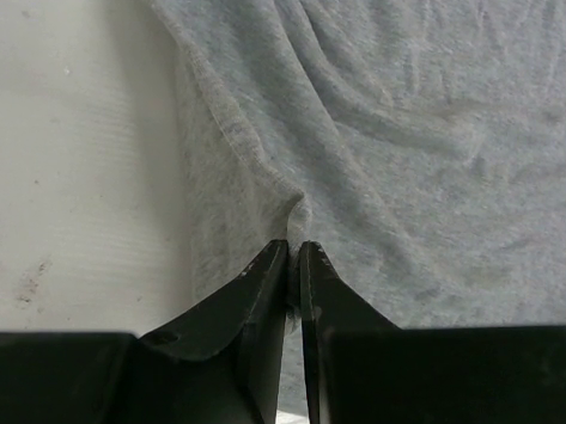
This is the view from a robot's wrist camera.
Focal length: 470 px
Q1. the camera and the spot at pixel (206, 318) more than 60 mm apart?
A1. Yes.

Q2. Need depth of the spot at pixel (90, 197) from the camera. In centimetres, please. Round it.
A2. I'd estimate 19 cm.

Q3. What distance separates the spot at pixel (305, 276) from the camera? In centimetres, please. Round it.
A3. Approximately 11 cm.

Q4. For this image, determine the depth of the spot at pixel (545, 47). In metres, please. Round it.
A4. Roughly 0.32 m from the viewpoint.

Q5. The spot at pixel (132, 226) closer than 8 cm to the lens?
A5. No.

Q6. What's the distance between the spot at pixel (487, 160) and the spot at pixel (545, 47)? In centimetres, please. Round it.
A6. The distance is about 10 cm.

